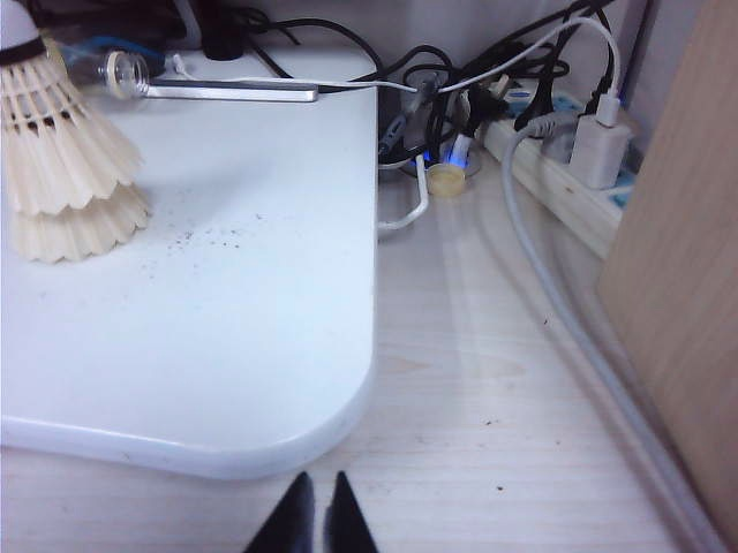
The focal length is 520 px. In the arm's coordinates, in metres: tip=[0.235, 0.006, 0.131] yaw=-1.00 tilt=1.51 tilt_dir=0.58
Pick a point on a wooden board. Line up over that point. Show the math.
Wooden board: at (680, 289)
Where the gripper would land: below the image
Gap right in the image: about 0.141 m
Gap up in the image: about 0.135 m
Image right, in the arm's axes = (cos(yaw), sin(yaw)) = (cos(-1.00), sin(-1.00)) = (0.540, -0.841)
Image up, in the arm's axes = (-sin(yaw), cos(yaw)) = (0.841, 0.540)
Move = gap right * image right + gap up * image up = 0.141 * (0.540, -0.841) + 0.135 * (0.841, 0.540) = (0.190, -0.046) m
Goal = tip + move = (0.235, 0.006) + (0.190, -0.046) = (0.425, -0.040) m
Length of the move = sqrt(0.190^2 + (-0.046)^2) = 0.195 m
Already lined up (within 0.02 m)? 0.195 >= 0.02, so no
